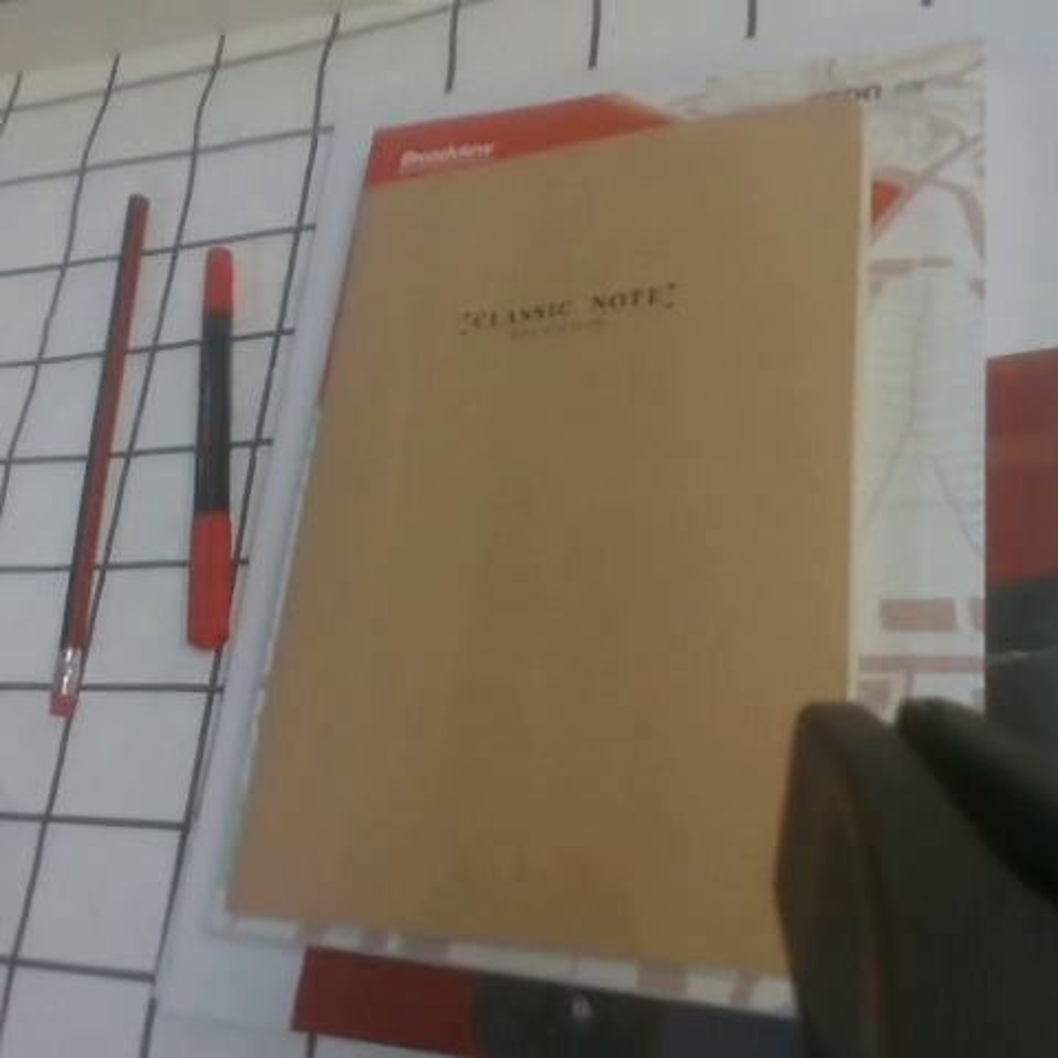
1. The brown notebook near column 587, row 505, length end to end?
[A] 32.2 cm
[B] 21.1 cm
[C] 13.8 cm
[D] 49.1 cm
B
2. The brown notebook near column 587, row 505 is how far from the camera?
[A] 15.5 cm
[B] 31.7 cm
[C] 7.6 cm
B
